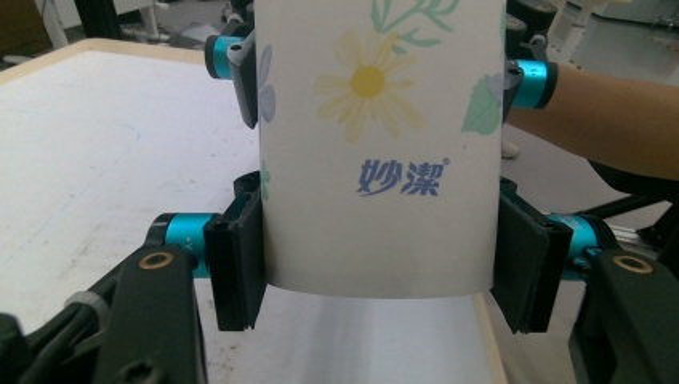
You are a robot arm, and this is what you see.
Query: Depth to the cup located at (377, 160), please.
Result: I'd say 6.0 cm.
Query: Depth to point (40, 135), please.
Result: I'd say 32.7 cm.
Query: Depth to point (149, 218), please.
Result: I'd say 25.9 cm.
Query: Depth to point (271, 252), please.
Result: I'd say 7.5 cm.
Query: Depth to point (92, 18), please.
Result: I'd say 109.9 cm.
Query: Depth to point (325, 258), please.
Result: I'd say 6.7 cm.
Query: How far are the cup located at (377, 160) and point (92, 18) from each other?
Result: My estimate is 141.9 cm.
Query: What's the distance to point (572, 202) from the camera position?
Result: The camera is 149.3 cm from point (572, 202).
